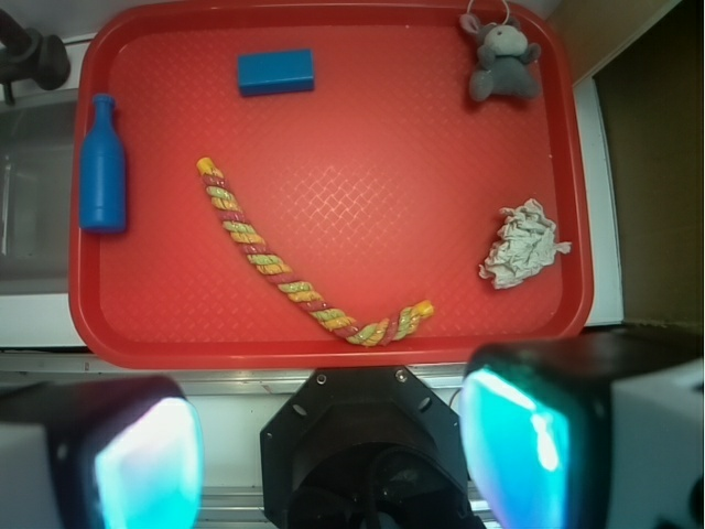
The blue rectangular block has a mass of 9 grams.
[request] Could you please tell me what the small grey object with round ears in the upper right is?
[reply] A plush mouse toy
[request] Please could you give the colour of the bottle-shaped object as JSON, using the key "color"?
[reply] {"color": "blue"}
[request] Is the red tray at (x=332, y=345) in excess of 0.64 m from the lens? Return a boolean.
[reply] False
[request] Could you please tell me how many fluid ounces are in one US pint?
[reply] 16 fluid ounces
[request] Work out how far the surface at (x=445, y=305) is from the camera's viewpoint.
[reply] 0.284 m.
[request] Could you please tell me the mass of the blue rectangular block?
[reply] The blue rectangular block has a mass of 9 grams.
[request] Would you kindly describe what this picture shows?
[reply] A robot gripper is positioned by a red tray holding a blue bottle, a blue block, a twisted multicoloured rope-like item, a grey plush toy and a crumpled whitish piece of material.
